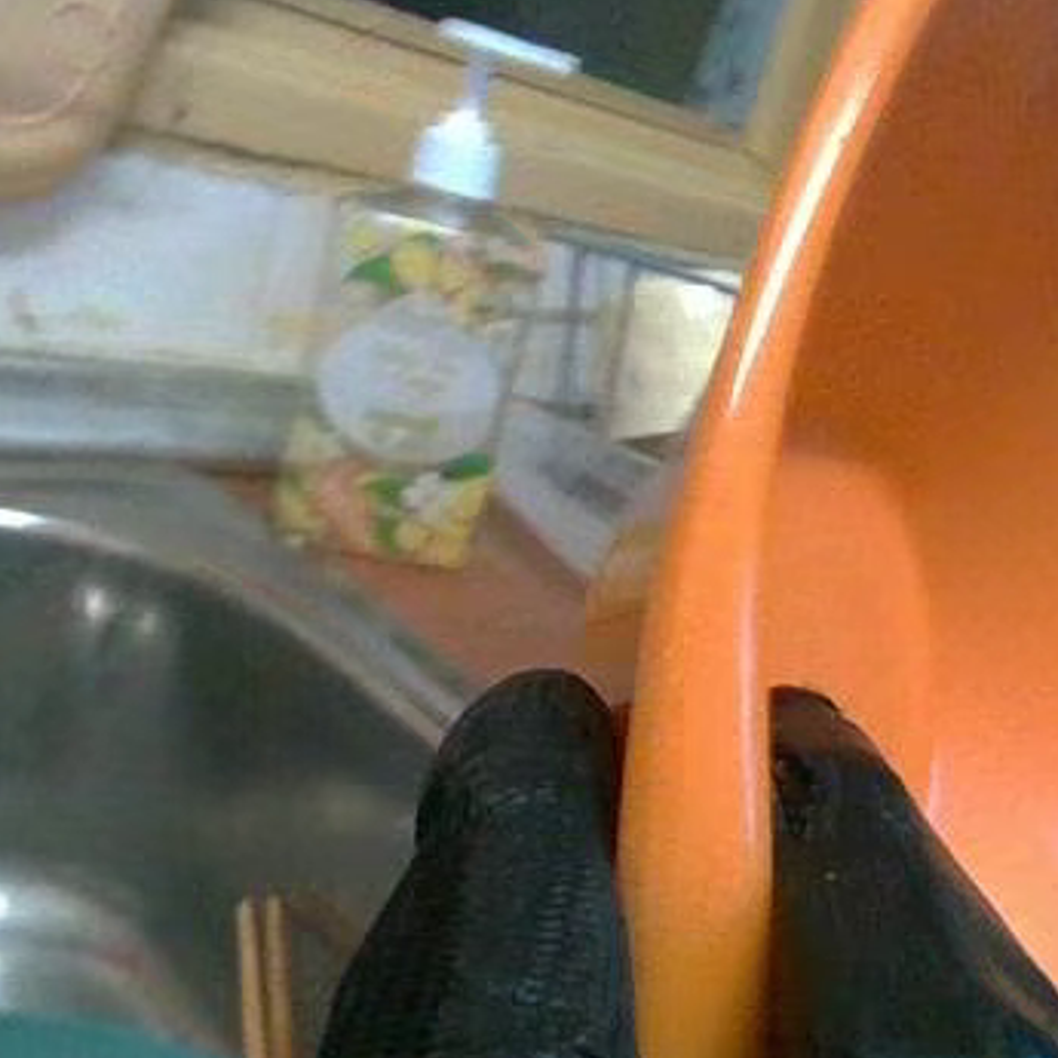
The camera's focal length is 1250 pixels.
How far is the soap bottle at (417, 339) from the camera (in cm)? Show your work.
Real size: about 18.0 cm
Edge pixels: (370, 554), (487, 30)
Size in the image = sqrt((487 - 370)^2 + (554 - 30)^2) = 537 px
Depth = focal length * real size / size in the image = 1250 * 18.0 / 537 = 41.9 cm
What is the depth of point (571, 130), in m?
0.619
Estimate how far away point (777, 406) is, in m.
0.079
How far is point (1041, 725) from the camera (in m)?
0.191
